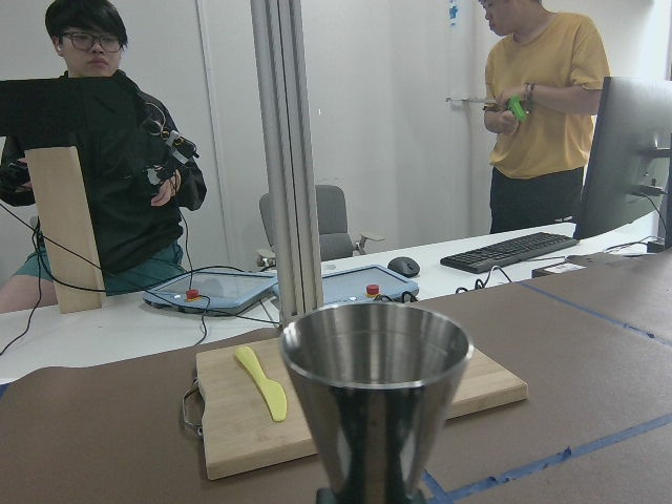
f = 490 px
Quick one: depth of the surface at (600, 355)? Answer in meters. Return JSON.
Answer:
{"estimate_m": 0.60}
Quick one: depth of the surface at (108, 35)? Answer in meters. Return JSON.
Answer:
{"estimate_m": 1.29}
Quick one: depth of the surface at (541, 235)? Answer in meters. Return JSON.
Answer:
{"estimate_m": 1.54}
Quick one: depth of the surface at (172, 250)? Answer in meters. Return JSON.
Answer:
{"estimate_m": 1.59}
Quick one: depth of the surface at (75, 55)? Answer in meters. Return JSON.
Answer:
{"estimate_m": 1.29}
